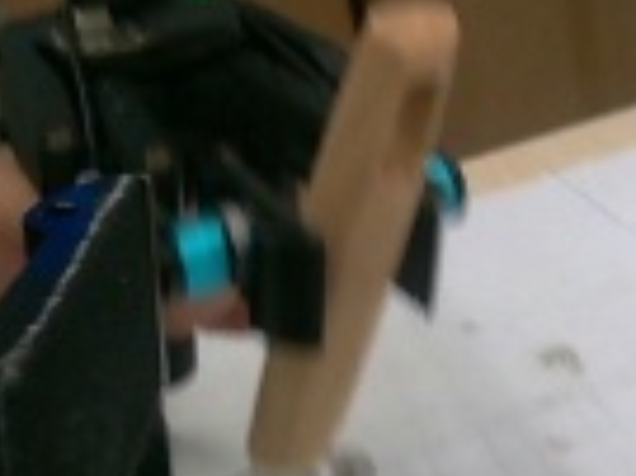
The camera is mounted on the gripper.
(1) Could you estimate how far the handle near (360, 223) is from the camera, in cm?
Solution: 17
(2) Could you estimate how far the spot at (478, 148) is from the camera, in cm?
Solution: 204
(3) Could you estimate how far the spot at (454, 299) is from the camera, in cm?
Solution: 50
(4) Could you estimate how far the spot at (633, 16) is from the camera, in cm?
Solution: 201
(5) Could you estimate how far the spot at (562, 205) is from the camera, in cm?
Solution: 56
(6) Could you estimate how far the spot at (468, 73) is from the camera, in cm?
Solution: 198
